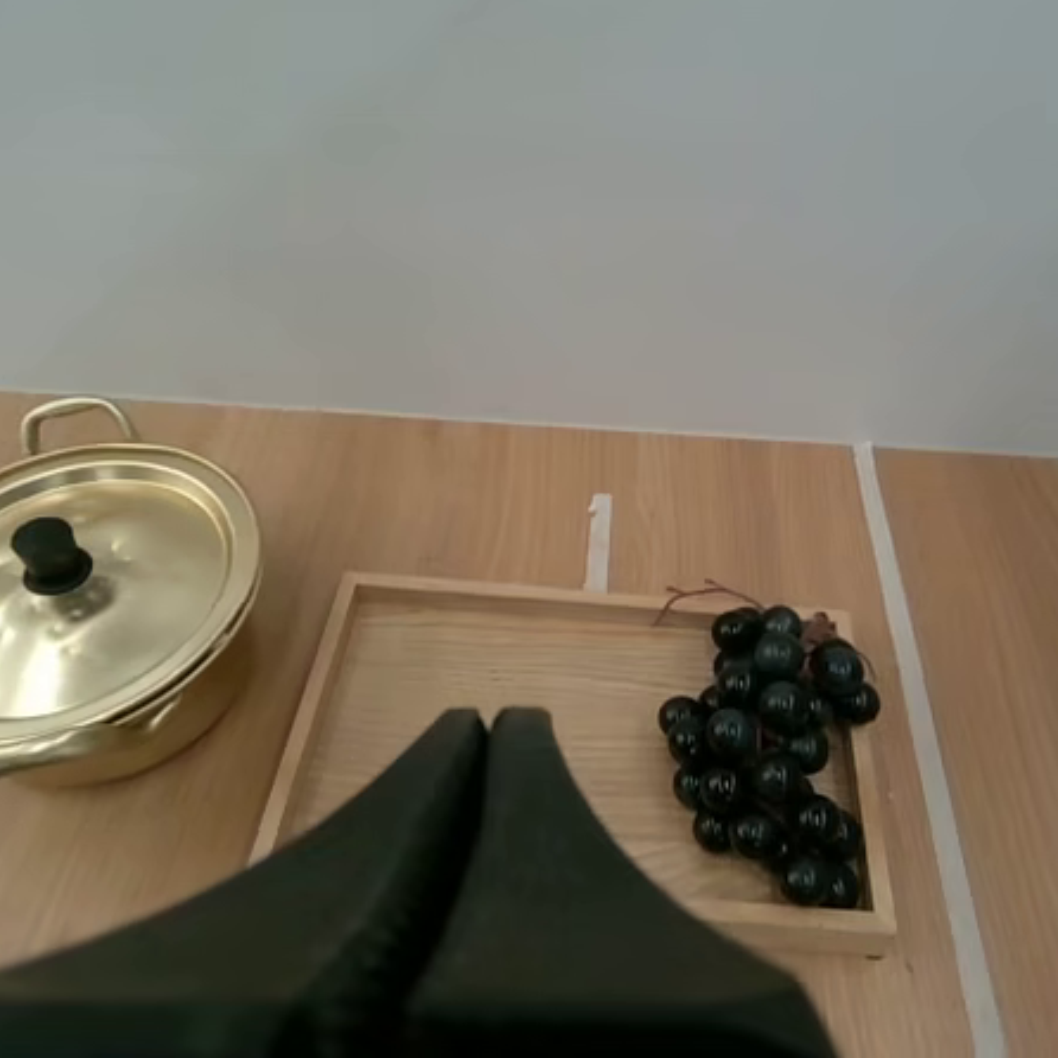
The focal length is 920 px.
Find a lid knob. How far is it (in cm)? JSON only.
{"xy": [55, 561], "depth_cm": 39.0}
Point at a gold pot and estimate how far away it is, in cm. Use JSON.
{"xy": [39, 629], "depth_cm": 38.5}
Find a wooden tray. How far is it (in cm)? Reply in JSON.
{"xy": [413, 648], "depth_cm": 46.5}
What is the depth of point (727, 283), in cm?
51.6
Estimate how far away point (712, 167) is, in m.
0.466
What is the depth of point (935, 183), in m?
0.466
